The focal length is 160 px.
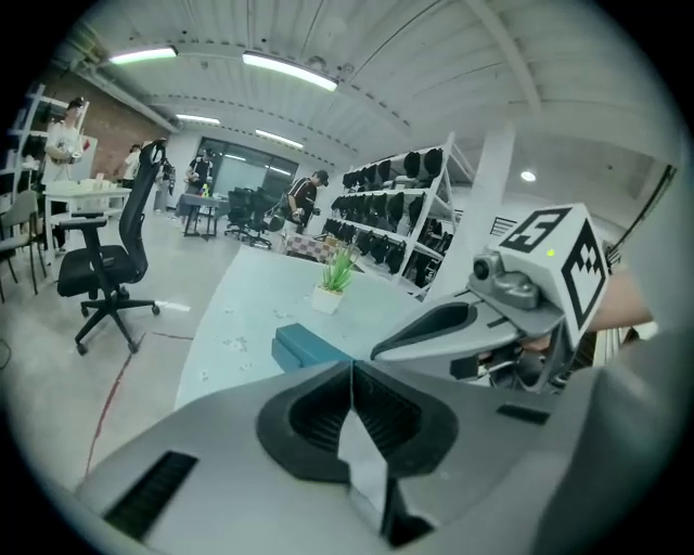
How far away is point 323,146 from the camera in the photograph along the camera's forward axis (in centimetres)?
359.0

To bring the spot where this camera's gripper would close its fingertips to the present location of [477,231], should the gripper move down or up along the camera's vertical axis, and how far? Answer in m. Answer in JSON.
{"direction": "up", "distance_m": 0.465}

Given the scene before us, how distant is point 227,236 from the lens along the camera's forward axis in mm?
2917

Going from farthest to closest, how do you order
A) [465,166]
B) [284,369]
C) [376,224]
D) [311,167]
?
[311,167] > [376,224] > [465,166] > [284,369]

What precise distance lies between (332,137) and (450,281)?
3.971 meters

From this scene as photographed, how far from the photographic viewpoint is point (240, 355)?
0.154 m

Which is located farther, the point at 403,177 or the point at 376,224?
the point at 376,224

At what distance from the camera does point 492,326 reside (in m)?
0.087

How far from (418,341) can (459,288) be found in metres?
1.550

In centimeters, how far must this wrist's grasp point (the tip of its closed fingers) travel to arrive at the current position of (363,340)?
16.3

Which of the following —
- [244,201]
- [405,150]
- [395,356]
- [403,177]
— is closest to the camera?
[395,356]

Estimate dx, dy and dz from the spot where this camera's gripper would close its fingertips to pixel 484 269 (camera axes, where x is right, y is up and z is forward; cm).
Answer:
(10.7, 6.1, 0.5)

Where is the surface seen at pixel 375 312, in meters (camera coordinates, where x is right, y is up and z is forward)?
(0.067, -0.083, 0.385)

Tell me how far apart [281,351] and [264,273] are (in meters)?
0.253

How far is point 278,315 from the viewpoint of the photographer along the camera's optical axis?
0.244 meters

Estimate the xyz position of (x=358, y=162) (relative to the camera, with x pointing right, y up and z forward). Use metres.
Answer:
(0.286, 3.244, 3.976)

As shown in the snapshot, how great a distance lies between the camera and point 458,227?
128.7 cm

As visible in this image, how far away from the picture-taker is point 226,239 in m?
2.766

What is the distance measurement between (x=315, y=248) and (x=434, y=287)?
137.3 cm

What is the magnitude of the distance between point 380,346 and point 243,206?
4080mm

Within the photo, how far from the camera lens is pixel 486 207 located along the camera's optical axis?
1121 mm

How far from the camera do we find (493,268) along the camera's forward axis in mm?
105

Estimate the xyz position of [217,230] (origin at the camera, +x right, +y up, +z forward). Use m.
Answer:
(-2.990, 1.103, 3.077)

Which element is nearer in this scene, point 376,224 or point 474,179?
point 474,179

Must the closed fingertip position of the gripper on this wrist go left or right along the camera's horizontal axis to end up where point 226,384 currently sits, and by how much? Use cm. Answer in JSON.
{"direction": "left", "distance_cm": 12.4}

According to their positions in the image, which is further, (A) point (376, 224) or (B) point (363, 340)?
(A) point (376, 224)

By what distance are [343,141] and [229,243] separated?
336.5cm
